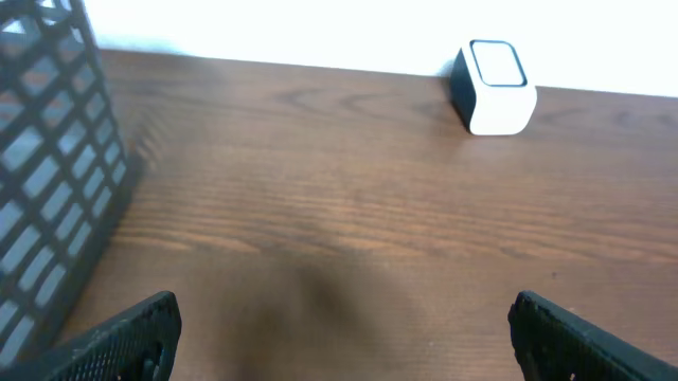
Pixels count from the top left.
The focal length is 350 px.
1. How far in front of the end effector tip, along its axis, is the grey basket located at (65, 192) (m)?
Approximately 0.135 meters.
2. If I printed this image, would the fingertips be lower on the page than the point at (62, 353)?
No.
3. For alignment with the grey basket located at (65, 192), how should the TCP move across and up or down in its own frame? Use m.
Left 0.186 meters; down 0.029 meters.
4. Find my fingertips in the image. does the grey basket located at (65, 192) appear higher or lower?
Higher.
